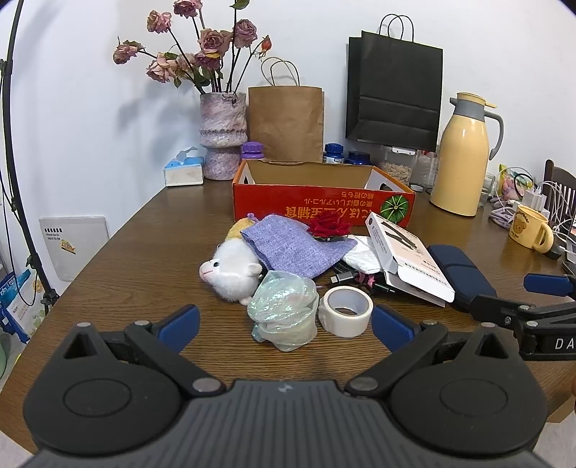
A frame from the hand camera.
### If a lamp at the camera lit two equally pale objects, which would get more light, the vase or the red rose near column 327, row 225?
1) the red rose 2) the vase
1)

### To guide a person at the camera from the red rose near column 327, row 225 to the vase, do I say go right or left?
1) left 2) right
1)

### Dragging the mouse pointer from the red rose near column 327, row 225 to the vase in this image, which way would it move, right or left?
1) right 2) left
2)

